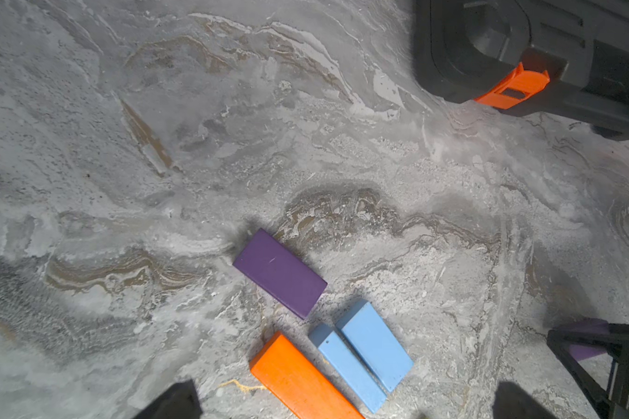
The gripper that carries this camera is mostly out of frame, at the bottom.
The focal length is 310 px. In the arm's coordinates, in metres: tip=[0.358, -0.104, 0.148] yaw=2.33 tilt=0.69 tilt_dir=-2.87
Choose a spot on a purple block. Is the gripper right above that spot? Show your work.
Purple block: pixel (272, 267)
Where the gripper would land: (275, 326)
Gap right in the image ≈ -0.005 m
Gap up in the image ≈ 0.038 m
Image right, in the arm's axes = (cos(yaw), sin(yaw)) = (cos(2.33), sin(2.33)) = (-0.688, 0.725)
Image up, in the arm's axes = (-sin(yaw), cos(yaw)) = (-0.725, -0.688)
Move = gap right × image right + gap up × image up = -0.005 × (-0.688, 0.725) + 0.038 × (-0.725, -0.688) = (-0.024, -0.030) m
Target = tip + move = (0.358, -0.104) + (-0.024, -0.030) = (0.334, -0.134) m
Distance to move = √((-0.024)² + (-0.030)²) = 0.038 m
Lined up (within 0.02 m)? 0.038 ≥ 0.02, so no
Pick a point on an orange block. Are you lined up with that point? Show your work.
Orange block: pixel (282, 366)
Where the gripper would land: (275, 326)
Gap right in the image ≈ 0.003 m
Gap up in the image ≈ -0.022 m
Image right, in the arm's axes = (cos(yaw), sin(yaw)) = (cos(2.33), sin(2.33)) = (-0.688, 0.725)
Image up, in the arm's axes = (-sin(yaw), cos(yaw)) = (-0.725, -0.688)
Move = gap right × image right + gap up × image up = 0.003 × (-0.688, 0.725) + (-0.022) × (-0.725, -0.688) = (0.014, 0.017) m
Target = tip + move = (0.358, -0.104) + (0.014, 0.017) = (0.372, -0.087) m
Distance to move = √(0.014² + 0.017²) = 0.022 m
Lined up (within 0.02 m)? 0.022 ≥ 0.02, so no
